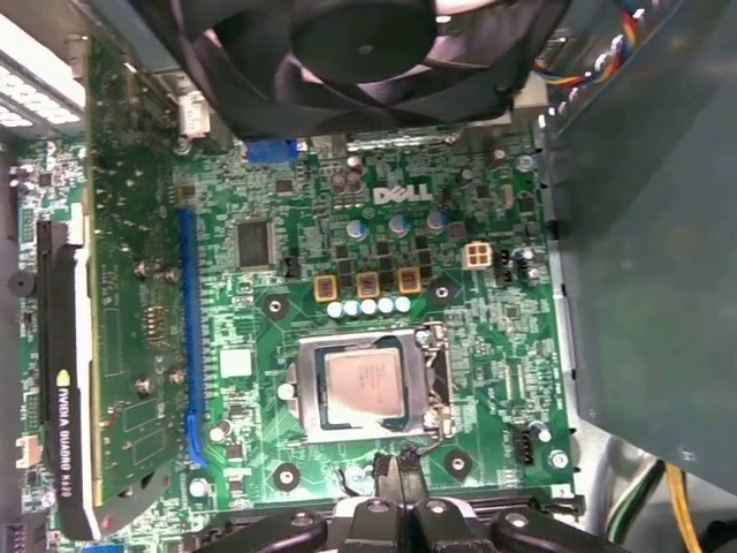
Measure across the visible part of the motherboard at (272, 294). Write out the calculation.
Real span: about 24.0 cm
Endpoints: (23, 296), (552, 293)
Span in the image = sqrt((552 - 23)^2 + (296 - 293)^2) = 529 px
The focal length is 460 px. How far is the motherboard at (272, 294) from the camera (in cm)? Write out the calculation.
Depth = focal length * real span / span in the image = 460 * 24.0 / 529 = 20.9 cm
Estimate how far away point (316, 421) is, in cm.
19.8
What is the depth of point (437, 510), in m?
0.108
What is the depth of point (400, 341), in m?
0.199
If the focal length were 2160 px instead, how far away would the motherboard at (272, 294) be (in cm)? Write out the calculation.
Depth = focal length * real span / span in the image = 2160 * 24.0 / 529 = 98.0 cm
